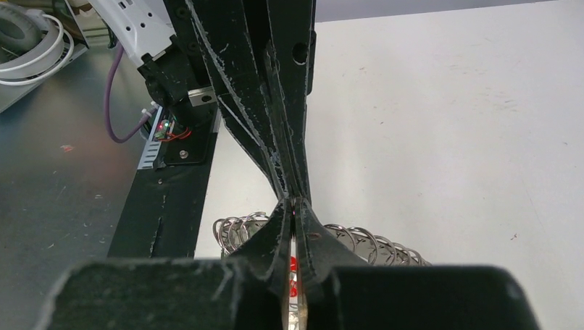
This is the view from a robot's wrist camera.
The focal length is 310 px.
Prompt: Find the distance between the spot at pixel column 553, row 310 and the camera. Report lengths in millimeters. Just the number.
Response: 331

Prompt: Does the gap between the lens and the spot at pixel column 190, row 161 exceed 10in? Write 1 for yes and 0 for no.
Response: 1

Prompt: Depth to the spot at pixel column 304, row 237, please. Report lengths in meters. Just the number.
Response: 0.096

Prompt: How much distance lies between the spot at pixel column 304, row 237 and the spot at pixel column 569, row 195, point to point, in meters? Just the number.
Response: 0.466

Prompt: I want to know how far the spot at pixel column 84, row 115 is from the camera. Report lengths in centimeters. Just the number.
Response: 60.9

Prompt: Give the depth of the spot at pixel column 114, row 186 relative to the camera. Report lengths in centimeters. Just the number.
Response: 50.5

